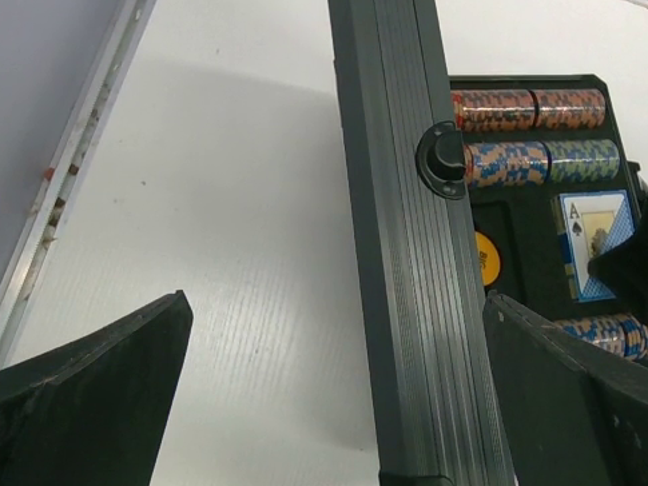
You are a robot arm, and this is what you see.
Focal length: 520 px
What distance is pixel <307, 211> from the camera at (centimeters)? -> I'd estimate 46.9 cm.
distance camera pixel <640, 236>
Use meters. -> Roughly 0.344 m.
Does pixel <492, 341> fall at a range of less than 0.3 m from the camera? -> Yep
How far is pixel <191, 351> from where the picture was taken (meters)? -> Roughly 0.428 m from the viewpoint.
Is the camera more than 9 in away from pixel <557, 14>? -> Yep
